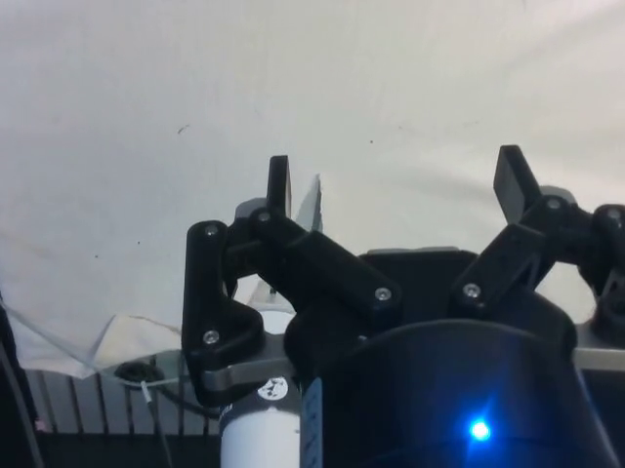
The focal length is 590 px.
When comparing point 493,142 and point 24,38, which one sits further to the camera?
point 493,142

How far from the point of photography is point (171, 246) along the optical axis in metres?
0.720

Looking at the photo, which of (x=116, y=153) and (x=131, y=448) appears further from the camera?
(x=131, y=448)

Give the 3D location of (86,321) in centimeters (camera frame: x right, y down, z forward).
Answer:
(-30.5, 10.3, 80.1)

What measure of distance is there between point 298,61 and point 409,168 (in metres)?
0.175

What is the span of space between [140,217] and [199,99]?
173mm

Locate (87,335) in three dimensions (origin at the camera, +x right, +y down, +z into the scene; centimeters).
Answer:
(-31.0, 12.5, 81.7)

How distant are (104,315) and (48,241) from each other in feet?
0.447

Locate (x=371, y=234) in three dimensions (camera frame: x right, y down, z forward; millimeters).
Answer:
(70, -12, 719)

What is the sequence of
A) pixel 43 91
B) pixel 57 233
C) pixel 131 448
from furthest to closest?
pixel 131 448
pixel 57 233
pixel 43 91

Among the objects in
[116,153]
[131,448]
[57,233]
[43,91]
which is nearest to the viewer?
[43,91]

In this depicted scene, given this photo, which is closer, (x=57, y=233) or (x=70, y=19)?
(x=70, y=19)

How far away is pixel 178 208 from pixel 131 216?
0.056m

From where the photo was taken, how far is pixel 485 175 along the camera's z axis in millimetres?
669

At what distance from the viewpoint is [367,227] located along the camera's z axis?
712 millimetres

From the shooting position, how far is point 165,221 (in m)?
0.695

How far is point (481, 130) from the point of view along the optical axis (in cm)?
63.2

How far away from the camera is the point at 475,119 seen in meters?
0.623

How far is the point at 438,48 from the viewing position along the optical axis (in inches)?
22.48

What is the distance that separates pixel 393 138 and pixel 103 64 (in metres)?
0.297

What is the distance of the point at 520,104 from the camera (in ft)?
2.015

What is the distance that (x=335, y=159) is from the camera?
25.53 inches

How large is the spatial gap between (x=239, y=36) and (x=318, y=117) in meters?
0.113
